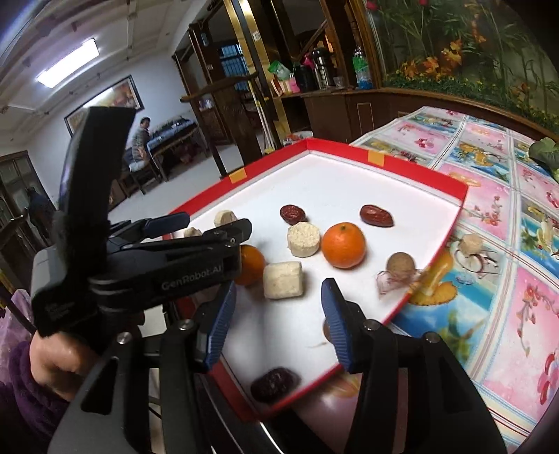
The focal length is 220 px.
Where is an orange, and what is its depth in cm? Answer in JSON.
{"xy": [342, 246], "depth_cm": 14.2}
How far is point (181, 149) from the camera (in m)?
3.498
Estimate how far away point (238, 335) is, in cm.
13.9
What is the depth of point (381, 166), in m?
0.239
